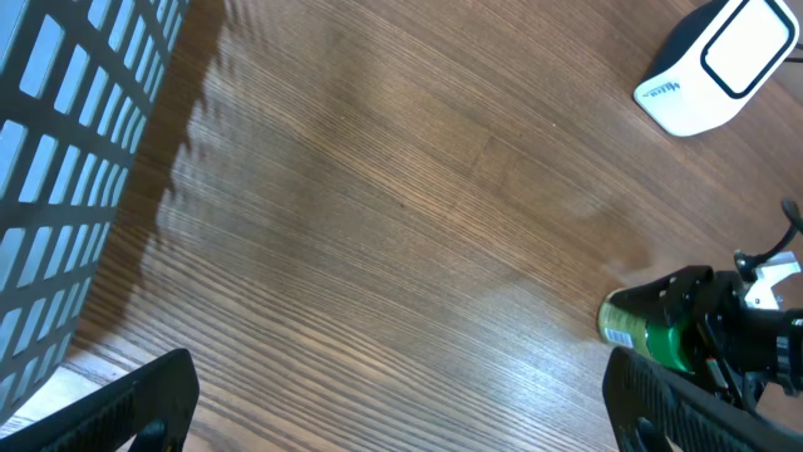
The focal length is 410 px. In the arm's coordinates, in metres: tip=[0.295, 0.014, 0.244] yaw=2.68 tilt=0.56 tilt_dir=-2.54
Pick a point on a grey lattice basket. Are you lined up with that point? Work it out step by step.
Grey lattice basket: pixel (84, 48)
Spot straight below the gripper: (310, 274)
Offset right in the picture ≈ -0.102 m
Offset up in the picture ≈ 0.104 m
Picture right, in the arm's axes = (cos(yaw), sin(yaw)) = (cos(2.68), sin(2.68)) = (-0.895, 0.445)
Picture up, in the arm's axes = (-sin(yaw), cos(yaw)) = (-0.445, -0.895)
Move = offset right × picture right + offset up × picture up = -0.102 × (-0.895, 0.445) + 0.104 × (-0.445, -0.895) = (0.045, -0.138) m
Goal = tip + move = (0.295, 0.014) + (0.045, -0.138) = (0.340, -0.124) m
Length of the move = √(0.045² + (-0.138)²) = 0.145 m
Lined up (within 0.02 m)? 0.145 ≥ 0.02, so no
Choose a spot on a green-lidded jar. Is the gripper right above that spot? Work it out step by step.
Green-lidded jar: pixel (629, 332)
Spot straight below the gripper: (310, 274)
Offset right in the picture ≈ 0.288 m
Offset up in the picture ≈ -0.054 m
Picture right, in the arm's axes = (cos(yaw), sin(yaw)) = (cos(2.68), sin(2.68)) = (-0.895, 0.445)
Picture up, in the arm's axes = (-sin(yaw), cos(yaw)) = (-0.445, -0.895)
Move = offset right × picture right + offset up × picture up = 0.288 × (-0.895, 0.445) + (-0.054) × (-0.445, -0.895) = (-0.234, 0.176) m
Goal = tip + move = (0.295, 0.014) + (-0.234, 0.176) = (0.061, 0.190) m
Length of the move = √((-0.234)² + 0.176²) = 0.293 m
Lined up (within 0.02 m)? 0.293 ≥ 0.02, so no
